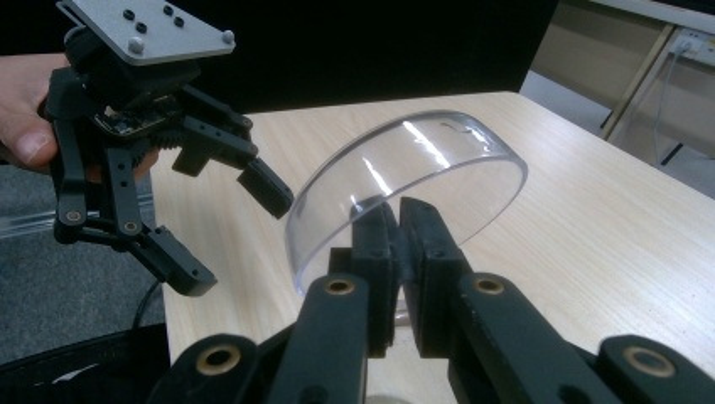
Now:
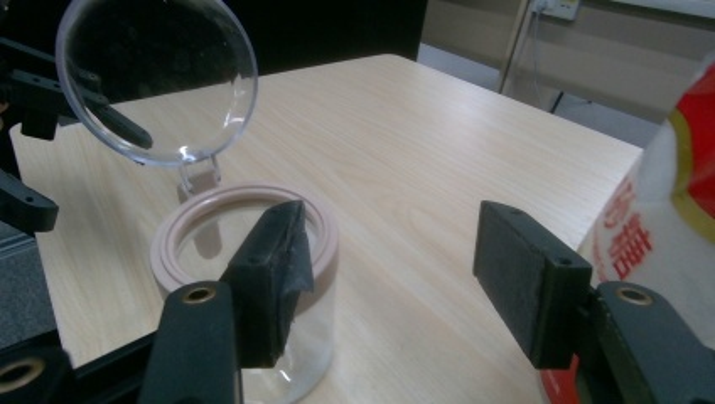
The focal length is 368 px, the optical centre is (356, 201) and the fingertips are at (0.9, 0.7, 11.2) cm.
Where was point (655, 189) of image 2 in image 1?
out of view
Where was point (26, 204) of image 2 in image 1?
[191, 277]
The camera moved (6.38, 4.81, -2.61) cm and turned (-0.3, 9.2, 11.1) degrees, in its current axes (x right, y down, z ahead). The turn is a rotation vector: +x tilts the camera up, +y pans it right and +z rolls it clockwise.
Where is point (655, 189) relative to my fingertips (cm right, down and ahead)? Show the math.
In image 1: out of view, so can't triangulate
Depth by eye: about 14.4 cm
Right of the camera = (x - centre x) * depth / focal length = (655 - 356) * 14.4 / 368 = 11.7 cm
Down from the camera = (y - centre y) * depth / focal length = (189 - 201) * 14.4 / 368 = -0.5 cm
Offset = (right, down, depth) - fingertips = (11.7, -0.5, 14.4) - (0.9, 0.7, 11.2) = (10.8, -1.2, 3.2) cm
Between the fingers? no
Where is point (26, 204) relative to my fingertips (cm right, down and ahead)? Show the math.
In image 1: (191, 277)
Lens distortion: small
With the camera's turn undone = (191, 277) rotated by (0.3, -9.2, -11.1) degrees = (134, 321)
Parallax in y = 321 - 204 = 117 px
Pixels from centre = 321 - 201 = 120 px
Depth = (focal length * move down - pixels from centre * move ahead) / parallax = (368 * 4.81 - 120 * (-2.61)) / 117 = (1770.08 - (-313.2)) / 117 = 2083.28 / 117 = 17.8 cm
Right of the camera: about -16.2 cm
Down from the camera: about 0.1 cm
Offset = (right, down, depth) - fingertips = (-16.2, 0.1, 17.8) - (0.9, 0.7, 11.2) = (-17.1, -0.6, 6.6) cm
Between the fingers? no
